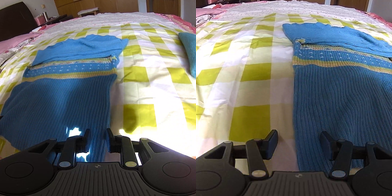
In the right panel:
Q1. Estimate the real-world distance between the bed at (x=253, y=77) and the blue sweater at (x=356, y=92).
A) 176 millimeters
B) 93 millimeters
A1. A

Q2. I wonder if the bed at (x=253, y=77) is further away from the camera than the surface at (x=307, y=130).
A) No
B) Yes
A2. B

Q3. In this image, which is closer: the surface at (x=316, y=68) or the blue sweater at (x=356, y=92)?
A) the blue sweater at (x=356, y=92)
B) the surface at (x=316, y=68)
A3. A

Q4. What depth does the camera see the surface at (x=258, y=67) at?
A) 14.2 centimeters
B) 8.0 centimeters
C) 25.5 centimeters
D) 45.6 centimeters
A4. C

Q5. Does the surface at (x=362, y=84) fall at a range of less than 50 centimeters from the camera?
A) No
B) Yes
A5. B

